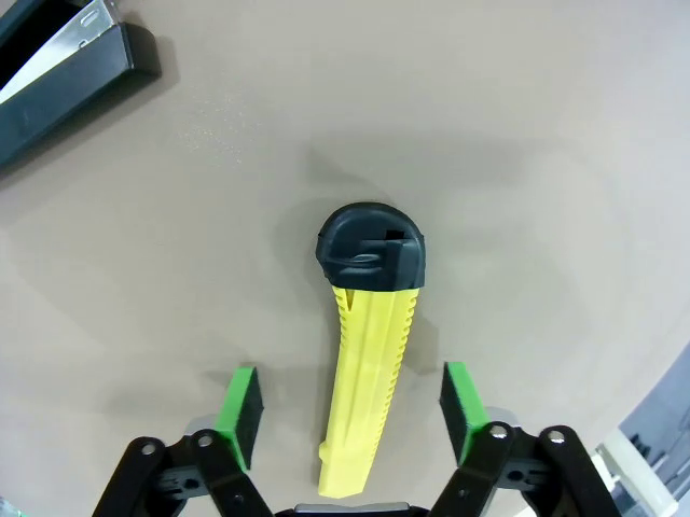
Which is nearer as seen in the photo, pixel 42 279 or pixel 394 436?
pixel 42 279

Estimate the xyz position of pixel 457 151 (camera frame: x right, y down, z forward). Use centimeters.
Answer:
(4.1, -4.2, 13.5)

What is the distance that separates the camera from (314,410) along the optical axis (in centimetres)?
16.6

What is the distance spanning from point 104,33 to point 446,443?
0.224 meters

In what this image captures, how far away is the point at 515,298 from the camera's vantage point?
0.517 ft

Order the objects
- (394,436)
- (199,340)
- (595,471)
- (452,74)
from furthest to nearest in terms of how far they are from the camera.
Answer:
(394,436) → (199,340) → (452,74) → (595,471)

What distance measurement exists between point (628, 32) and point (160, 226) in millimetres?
220

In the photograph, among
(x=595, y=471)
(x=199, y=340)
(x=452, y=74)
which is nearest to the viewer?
(x=595, y=471)

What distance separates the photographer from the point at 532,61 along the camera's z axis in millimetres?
126

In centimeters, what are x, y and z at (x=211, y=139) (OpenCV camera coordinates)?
(-4.6, -4.4, 12.6)

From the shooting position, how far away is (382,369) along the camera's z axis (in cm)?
14.9

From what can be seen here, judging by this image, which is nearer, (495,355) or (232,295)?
(232,295)

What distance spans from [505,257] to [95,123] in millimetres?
169

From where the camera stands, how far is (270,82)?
4.78 inches

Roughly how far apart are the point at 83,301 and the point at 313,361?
102mm

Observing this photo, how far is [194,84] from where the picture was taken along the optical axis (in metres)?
0.119

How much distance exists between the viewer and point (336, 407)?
6.14 inches

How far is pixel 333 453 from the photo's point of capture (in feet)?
0.547

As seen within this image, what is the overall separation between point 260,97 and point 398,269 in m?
0.076

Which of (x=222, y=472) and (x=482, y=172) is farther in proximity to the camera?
(x=482, y=172)

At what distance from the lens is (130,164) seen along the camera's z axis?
0.125 metres

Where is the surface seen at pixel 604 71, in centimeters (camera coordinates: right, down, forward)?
(11.3, -8.5, 12.8)

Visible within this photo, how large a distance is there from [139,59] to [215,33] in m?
0.030
